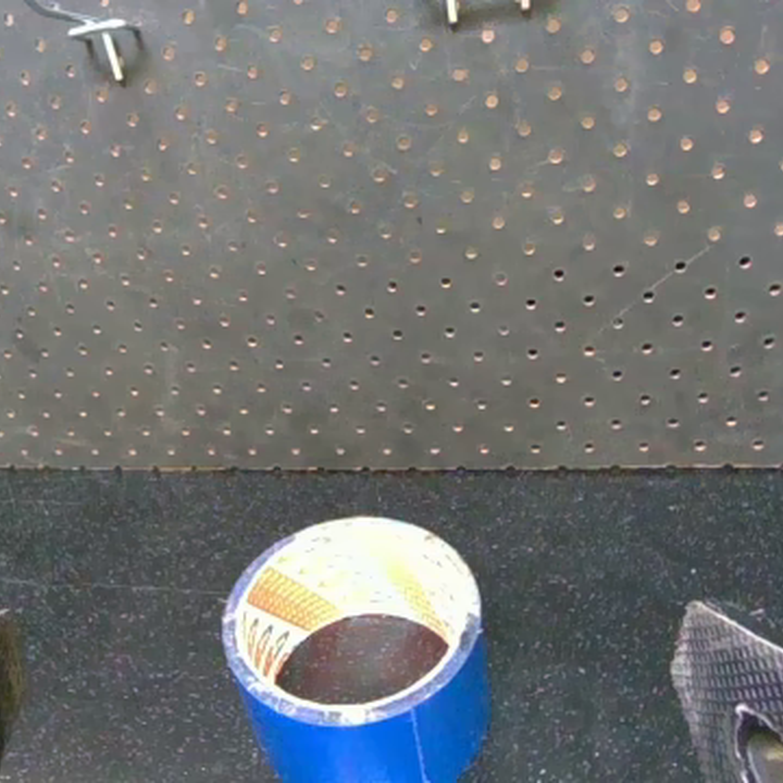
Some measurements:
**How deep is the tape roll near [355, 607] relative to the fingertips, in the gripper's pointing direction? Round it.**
~6 inches

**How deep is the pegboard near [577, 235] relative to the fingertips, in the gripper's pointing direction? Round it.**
~9 inches

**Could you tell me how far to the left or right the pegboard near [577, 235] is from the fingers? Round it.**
right 4 inches

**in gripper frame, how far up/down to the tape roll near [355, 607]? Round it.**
down 6 inches

